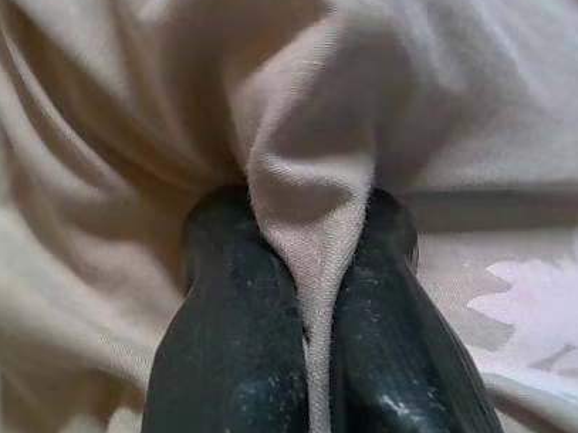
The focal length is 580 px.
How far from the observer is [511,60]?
0.335 feet

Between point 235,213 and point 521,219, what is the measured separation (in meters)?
0.064

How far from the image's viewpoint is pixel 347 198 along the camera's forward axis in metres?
0.068

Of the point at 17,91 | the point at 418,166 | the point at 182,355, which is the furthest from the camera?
the point at 17,91

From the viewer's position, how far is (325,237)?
67mm

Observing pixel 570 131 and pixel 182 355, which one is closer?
pixel 182 355

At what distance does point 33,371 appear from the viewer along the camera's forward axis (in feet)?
0.400

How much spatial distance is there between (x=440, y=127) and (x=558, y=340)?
45 millimetres

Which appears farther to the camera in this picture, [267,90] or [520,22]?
[520,22]

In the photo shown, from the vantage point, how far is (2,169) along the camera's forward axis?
147 millimetres

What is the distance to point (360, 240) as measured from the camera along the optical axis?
0.070m

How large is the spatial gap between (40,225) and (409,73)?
3.43 inches

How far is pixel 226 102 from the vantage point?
0.244ft

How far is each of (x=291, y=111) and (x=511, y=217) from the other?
65mm

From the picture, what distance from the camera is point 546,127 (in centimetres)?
10.9

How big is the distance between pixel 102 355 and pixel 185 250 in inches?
1.59

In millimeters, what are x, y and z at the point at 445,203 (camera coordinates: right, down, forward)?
(28, -2, 105)

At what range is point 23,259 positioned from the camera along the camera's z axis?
4.63 inches

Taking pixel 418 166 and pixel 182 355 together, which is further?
pixel 418 166

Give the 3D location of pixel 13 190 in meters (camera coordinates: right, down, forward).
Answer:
(-0.069, -0.006, 0.139)

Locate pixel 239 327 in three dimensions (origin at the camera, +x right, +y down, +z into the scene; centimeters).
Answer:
(-0.5, 1.2, 6.1)

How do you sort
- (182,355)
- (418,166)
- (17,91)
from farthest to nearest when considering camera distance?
1. (17,91)
2. (418,166)
3. (182,355)
